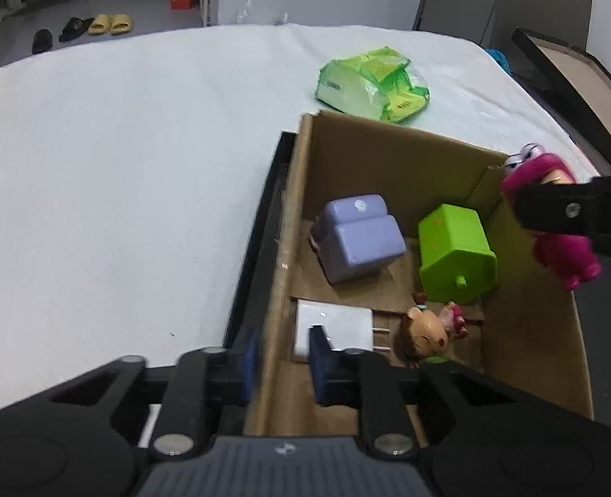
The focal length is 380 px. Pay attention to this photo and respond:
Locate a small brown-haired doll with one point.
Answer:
(424, 336)

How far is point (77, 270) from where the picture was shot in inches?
9.19

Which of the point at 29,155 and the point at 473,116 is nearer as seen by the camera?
the point at 29,155

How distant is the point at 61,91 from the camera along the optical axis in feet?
1.207

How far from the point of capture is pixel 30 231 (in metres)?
0.246

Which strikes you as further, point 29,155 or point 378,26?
point 378,26

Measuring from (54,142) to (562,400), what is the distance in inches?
17.98

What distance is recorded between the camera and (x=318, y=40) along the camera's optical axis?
0.503 metres

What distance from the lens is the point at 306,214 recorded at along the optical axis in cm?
26.3

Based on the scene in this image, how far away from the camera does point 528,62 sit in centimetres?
64.4

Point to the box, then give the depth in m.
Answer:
(390,145), 0.216 m

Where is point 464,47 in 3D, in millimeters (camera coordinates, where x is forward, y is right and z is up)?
(576, 299, 365)

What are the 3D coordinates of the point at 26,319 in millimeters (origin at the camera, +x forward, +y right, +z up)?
(204, -192, -50)

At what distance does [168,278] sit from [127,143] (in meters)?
0.164

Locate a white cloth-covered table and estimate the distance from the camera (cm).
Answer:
(86, 185), 28.3 cm

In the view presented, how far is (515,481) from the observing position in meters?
0.045

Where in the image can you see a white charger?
(334, 324)

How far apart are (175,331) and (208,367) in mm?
138

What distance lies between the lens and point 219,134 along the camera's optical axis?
0.341 m

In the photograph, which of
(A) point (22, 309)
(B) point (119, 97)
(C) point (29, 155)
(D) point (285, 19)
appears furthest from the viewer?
(D) point (285, 19)

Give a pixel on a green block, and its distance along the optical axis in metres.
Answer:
[455, 251], 0.209 metres

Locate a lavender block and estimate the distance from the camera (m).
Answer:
(359,236), 0.215 m

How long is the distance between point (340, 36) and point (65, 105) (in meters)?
0.417
